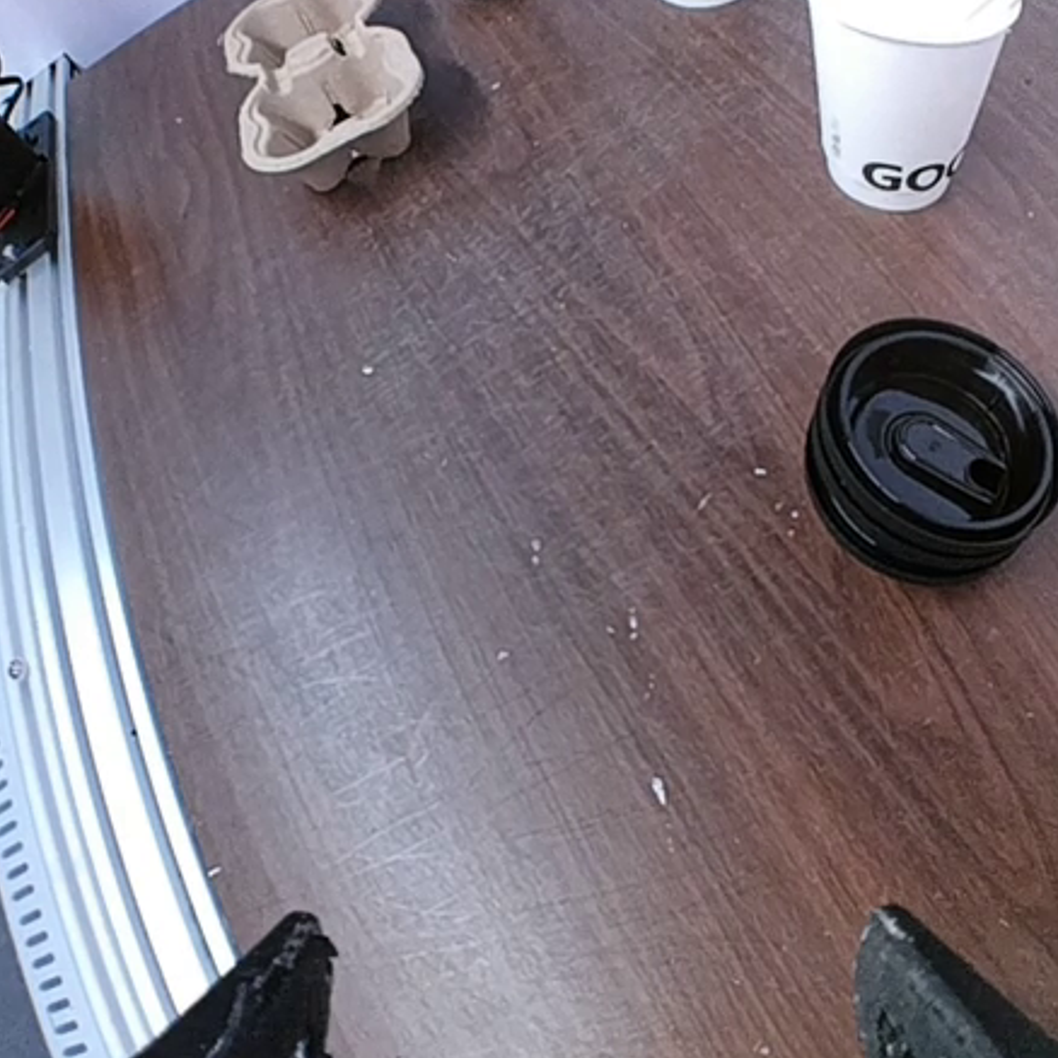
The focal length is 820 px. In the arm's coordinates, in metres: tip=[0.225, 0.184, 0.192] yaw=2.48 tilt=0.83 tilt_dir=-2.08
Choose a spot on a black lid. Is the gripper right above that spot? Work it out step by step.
Black lid: pixel (938, 462)
Going straight down, the gripper lands at: (688, 892)
Gap right in the picture ≈ 0.097 m
Gap up in the picture ≈ 0.135 m
Picture right, in the arm's axes = (cos(yaw), sin(yaw)) = (cos(2.48), sin(2.48)) = (-0.789, 0.614)
Picture up, in the arm's axes = (-sin(yaw), cos(yaw)) = (-0.614, -0.789)
Move = gap right × picture right + gap up × picture up = 0.097 × (-0.789, 0.614) + 0.135 × (-0.614, -0.789) = (-0.159, -0.047) m
Goal = tip + move = (0.225, 0.184) + (-0.159, -0.047) = (0.066, 0.137) m
Distance to move = √((-0.159)² + (-0.047)²) = 0.166 m
Lined up (within 0.02 m)? 0.166 ≥ 0.02, so no
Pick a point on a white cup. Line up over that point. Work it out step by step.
White cup: pixel (899, 83)
Going straight down, the gripper lands at: (688, 892)
Gap right in the picture ≈ 0.108 m
Gap up in the picture ≈ 0.269 m
Picture right, in the arm's axes = (cos(yaw), sin(yaw)) = (cos(2.48), sin(2.48)) = (-0.789, 0.614)
Picture up, in the arm's axes = (-sin(yaw), cos(yaw)) = (-0.614, -0.789)
Move = gap right × picture right + gap up × picture up = 0.108 × (-0.789, 0.614) + 0.269 × (-0.614, -0.789) = (-0.250, -0.146) m
Goal = tip + move = (0.225, 0.184) + (-0.250, -0.146) = (-0.025, 0.038) m
Distance to move = √((-0.250)² + (-0.146)²) = 0.290 m
Lined up to begin with (within 0.02 m)? 0.290 ≥ 0.02, so no
